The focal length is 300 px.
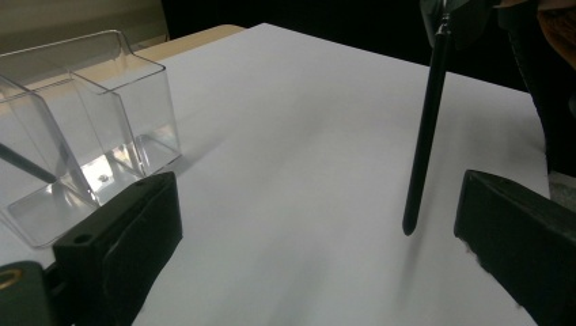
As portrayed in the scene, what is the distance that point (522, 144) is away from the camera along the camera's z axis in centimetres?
33.2

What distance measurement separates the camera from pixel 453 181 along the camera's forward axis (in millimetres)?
277

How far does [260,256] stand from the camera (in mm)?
204

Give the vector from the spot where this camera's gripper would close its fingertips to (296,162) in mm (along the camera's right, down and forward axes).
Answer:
(-2, -8, 168)

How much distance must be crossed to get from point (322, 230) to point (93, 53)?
22.0cm

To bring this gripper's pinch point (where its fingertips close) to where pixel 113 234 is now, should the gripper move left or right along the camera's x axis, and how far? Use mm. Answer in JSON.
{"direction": "left", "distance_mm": 46}

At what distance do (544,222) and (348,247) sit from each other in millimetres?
158

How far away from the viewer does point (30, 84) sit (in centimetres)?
19.6

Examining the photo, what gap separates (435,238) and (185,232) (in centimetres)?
18.8

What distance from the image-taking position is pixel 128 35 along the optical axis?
5.054 ft

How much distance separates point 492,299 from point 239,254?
0.555 ft

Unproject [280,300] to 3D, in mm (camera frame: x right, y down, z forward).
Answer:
(-5, 85, 181)

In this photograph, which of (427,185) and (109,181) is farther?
(427,185)

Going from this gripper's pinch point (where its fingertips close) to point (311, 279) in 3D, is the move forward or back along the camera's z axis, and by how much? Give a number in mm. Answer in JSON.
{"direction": "forward", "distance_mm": 80}

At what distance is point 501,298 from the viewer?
0.19m

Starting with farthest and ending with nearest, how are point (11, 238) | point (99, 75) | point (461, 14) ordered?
point (99, 75), point (11, 238), point (461, 14)

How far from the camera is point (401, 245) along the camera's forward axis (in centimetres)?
21.9

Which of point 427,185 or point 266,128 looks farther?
point 266,128

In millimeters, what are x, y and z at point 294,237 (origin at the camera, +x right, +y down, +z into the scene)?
(4, 54, 217)

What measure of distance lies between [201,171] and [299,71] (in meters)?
0.25

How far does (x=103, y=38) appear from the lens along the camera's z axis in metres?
0.22

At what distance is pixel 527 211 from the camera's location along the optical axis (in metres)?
0.07

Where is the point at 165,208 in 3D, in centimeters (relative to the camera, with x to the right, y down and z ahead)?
(-3.4, 1.2, 8.0)

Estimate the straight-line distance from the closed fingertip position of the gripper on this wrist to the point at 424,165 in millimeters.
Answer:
68

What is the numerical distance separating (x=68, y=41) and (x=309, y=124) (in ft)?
0.73

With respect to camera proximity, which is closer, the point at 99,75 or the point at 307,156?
the point at 99,75

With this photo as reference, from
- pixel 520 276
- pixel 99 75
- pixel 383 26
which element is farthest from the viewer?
pixel 383 26
